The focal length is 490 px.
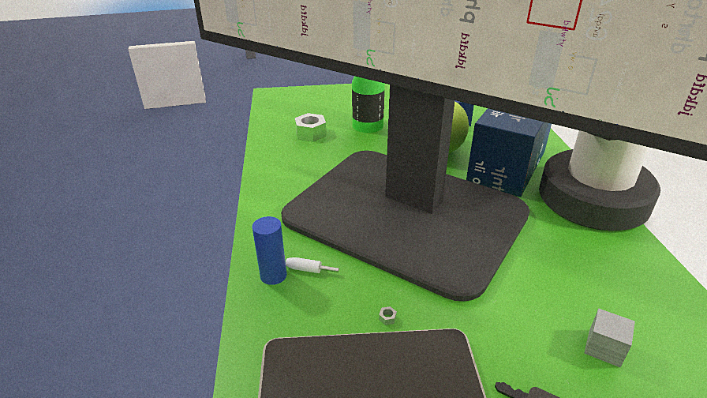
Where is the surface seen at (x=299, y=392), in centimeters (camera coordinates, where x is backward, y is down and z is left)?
(-33.6, 13.3, 3.7)

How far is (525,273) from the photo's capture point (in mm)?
440

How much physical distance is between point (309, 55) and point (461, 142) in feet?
0.726

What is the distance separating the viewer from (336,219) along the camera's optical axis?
49.1 centimetres

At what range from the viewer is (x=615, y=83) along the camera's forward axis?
334 millimetres

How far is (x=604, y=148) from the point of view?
1.525 ft

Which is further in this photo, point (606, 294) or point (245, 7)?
point (245, 7)

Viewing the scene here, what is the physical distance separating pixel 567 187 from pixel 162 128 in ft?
7.869

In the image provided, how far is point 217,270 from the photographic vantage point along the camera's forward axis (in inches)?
65.79

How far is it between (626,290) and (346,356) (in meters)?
0.254

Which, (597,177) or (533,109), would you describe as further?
(597,177)

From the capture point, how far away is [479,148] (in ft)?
1.742

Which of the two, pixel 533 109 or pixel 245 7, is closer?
pixel 533 109

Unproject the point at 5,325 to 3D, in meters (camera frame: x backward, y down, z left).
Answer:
(-1.481, 0.384, 1.054)

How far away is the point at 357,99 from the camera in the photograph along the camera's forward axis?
64.0cm

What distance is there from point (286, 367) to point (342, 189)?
0.228m

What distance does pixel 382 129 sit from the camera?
2.200 feet
